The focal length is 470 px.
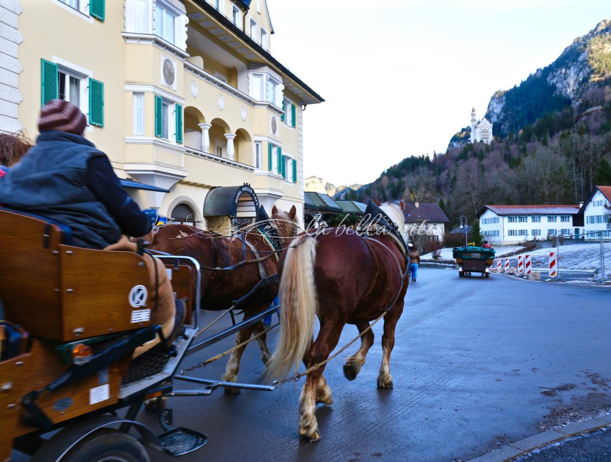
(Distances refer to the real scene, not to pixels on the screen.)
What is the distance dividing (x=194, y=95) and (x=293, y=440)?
1528 cm

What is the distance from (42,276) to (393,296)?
11.8 ft

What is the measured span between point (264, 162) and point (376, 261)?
17222 mm

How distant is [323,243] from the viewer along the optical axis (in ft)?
14.2

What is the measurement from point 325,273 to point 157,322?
5.47 ft

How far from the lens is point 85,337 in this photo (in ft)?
7.59

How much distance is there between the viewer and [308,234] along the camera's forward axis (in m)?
4.39

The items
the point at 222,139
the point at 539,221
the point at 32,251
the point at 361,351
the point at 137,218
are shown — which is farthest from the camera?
the point at 539,221

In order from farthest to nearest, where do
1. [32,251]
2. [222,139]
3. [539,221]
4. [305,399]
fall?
[539,221] → [222,139] → [305,399] → [32,251]

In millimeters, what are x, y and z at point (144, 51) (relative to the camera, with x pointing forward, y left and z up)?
(14273, 4853, 5410)

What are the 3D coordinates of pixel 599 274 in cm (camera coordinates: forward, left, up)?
(2225, -1377, -206)

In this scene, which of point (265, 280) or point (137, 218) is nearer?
point (137, 218)

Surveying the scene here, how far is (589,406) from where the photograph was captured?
4.61m

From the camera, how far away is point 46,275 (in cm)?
222

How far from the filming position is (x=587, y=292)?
15.8m

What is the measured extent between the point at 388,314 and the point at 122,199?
11.9 ft

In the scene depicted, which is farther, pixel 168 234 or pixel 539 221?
pixel 539 221

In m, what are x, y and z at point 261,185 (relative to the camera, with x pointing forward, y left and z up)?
(21.00, 1.97, 2.02)

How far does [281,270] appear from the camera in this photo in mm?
4344

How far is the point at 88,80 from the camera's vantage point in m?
12.8

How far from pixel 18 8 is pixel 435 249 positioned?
4776 centimetres

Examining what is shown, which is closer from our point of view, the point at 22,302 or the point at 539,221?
the point at 22,302

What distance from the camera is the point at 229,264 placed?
5309 mm
